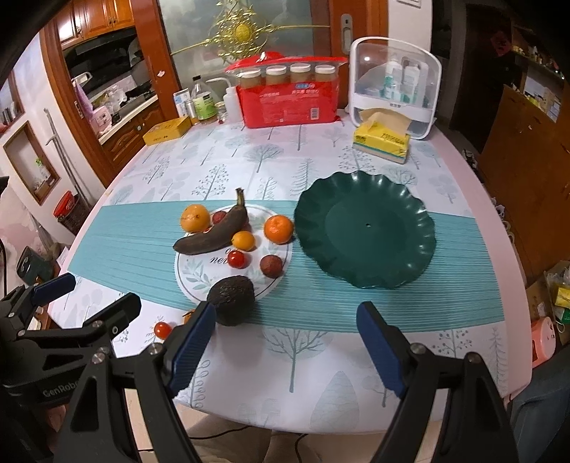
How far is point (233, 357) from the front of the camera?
25.0 cm

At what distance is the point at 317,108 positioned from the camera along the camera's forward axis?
533 millimetres

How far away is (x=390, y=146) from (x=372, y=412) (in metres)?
0.506

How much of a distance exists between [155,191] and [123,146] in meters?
1.250

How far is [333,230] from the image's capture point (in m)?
0.344

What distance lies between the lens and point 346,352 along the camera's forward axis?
24.1 cm

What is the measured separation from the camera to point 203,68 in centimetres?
57.8

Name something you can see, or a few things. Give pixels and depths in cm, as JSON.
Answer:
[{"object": "yellow tissue pack", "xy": [383, 141], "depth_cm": 42.4}, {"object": "white patterned plate", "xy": [200, 274], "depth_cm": 32.4}, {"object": "empty dark green scalloped plate", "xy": [365, 228], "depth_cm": 33.8}, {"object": "cherry tomato", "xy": [163, 329], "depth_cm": 25.2}, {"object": "dark overripe banana", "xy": [214, 237], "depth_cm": 32.5}, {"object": "white organiser box", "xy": [392, 89], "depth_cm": 42.6}]

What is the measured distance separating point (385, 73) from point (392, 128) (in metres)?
0.237

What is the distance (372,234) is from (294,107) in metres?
0.438

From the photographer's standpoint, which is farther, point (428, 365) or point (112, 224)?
point (112, 224)

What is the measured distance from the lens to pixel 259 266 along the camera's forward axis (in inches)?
12.76

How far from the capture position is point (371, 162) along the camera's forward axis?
450mm

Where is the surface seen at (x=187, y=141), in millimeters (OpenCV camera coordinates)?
(-322, -340, 607)

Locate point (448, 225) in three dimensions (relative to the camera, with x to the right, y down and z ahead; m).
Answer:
(0.311, -0.036, 0.331)

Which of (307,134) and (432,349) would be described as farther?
(307,134)

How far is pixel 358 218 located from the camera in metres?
0.352
